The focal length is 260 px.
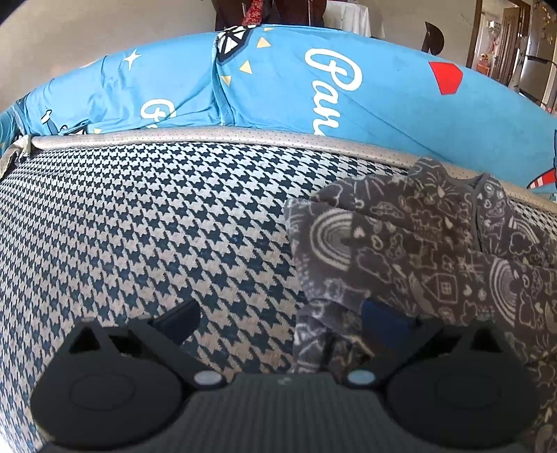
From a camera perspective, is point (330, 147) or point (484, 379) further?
point (330, 147)

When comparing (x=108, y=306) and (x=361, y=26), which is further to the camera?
(x=361, y=26)

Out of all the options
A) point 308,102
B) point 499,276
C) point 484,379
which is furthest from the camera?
point 308,102

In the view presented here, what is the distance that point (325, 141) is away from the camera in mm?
337

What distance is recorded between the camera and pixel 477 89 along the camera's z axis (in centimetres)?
25.7

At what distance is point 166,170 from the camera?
310 mm

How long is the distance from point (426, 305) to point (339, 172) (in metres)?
0.188

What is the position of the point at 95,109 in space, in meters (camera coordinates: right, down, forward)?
(-0.380, -0.263, 0.370)

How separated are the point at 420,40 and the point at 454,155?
253.6cm

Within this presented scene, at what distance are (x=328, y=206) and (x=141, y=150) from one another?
1.035ft

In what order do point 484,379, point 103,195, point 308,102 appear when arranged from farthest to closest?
point 308,102, point 103,195, point 484,379

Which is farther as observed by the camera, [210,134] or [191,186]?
[210,134]

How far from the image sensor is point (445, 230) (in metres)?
0.227

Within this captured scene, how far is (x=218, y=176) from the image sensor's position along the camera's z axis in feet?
0.973

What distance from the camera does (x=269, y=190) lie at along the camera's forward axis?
0.280m

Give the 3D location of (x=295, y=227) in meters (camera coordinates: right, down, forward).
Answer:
(0.009, -0.010, 0.205)

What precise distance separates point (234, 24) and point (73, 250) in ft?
5.236

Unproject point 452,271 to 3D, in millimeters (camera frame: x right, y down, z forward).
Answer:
(148, 28, 192)

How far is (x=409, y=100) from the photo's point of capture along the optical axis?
29.7cm

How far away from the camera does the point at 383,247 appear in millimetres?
202

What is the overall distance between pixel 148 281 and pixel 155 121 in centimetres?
30.7

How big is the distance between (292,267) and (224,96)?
28.4 cm

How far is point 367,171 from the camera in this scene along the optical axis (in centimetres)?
30.7
